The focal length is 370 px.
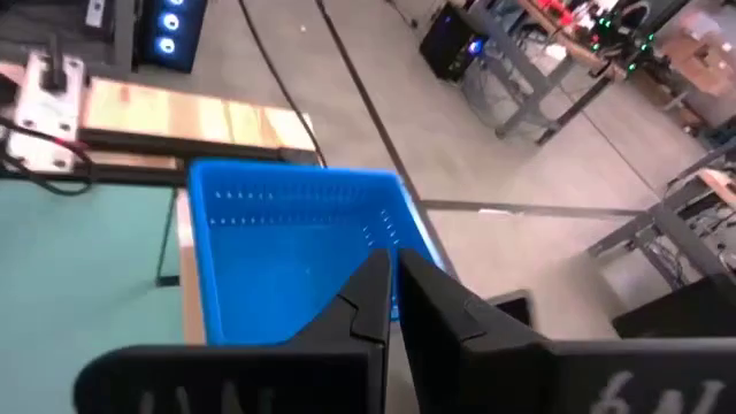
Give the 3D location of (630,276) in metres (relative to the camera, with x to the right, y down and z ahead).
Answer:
(1.933, 0.508, 2.708)

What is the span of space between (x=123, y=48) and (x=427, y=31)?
316.6 centimetres

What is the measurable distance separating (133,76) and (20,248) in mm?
1663

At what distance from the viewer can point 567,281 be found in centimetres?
232.3

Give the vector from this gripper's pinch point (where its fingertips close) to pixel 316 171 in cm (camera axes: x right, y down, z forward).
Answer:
(-4.5, -4.3, 15.4)

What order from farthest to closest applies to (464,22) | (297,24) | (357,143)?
(464,22) → (297,24) → (357,143)

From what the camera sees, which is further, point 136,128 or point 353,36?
point 353,36

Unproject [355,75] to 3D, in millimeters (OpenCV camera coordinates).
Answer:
(-75, -957, 2719)

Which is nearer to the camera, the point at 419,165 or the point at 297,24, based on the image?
the point at 419,165

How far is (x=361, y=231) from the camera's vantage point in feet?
1.03

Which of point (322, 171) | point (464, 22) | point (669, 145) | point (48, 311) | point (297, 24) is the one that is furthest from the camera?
point (669, 145)

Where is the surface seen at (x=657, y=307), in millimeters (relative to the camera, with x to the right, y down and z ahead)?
(1627, 563, 2070)

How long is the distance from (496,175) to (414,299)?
2.83 meters

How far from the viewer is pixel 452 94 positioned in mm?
3293

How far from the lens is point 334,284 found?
27.8 centimetres

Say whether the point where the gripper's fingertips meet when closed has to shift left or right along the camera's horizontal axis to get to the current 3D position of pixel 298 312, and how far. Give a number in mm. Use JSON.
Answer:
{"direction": "left", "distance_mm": 57}

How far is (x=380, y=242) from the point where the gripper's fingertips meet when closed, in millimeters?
195

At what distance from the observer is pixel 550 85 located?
2979 mm

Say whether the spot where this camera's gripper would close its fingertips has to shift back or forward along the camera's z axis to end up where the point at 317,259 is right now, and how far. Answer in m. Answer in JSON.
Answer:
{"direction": "forward", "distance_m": 0.176}

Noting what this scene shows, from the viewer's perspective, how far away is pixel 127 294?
1.173 feet

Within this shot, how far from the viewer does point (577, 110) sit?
3.31 metres

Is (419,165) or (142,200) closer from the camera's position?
(142,200)

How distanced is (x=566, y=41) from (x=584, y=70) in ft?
2.03

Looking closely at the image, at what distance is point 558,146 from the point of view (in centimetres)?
365.0

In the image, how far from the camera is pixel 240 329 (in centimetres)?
23.4

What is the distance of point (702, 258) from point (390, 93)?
2176 millimetres

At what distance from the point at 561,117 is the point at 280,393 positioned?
3.88 metres
